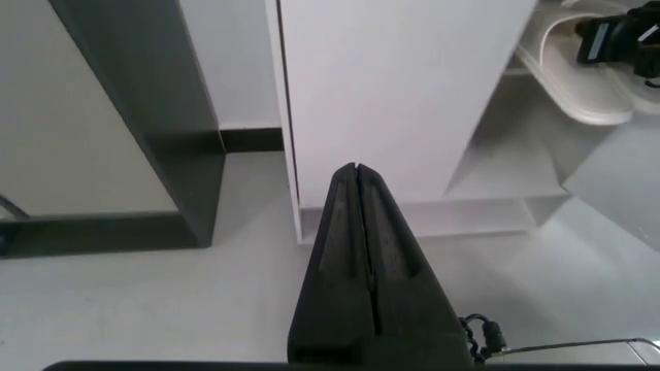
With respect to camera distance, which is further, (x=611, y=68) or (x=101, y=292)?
(x=101, y=292)

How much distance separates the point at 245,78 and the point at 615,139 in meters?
0.670

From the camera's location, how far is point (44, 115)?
410 millimetres

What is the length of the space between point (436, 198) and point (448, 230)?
13.6 centimetres

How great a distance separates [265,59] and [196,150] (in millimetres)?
229

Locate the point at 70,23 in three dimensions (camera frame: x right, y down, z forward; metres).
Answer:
(-0.255, -0.166, 0.328)

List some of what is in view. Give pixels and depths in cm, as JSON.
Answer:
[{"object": "floor", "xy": [155, 299], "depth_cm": 65.0}]

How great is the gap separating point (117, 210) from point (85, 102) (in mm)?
230

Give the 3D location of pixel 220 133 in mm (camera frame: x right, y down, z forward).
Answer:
(-263, -138, 806)

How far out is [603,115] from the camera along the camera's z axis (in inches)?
15.73

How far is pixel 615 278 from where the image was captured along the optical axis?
0.699 m

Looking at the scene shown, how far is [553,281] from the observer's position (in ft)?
2.263

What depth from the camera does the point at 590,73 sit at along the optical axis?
42.6cm

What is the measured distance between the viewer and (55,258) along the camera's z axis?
0.693 meters

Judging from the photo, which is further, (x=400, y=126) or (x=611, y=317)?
(x=611, y=317)

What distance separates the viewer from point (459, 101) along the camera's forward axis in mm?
441

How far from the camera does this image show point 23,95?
0.387m
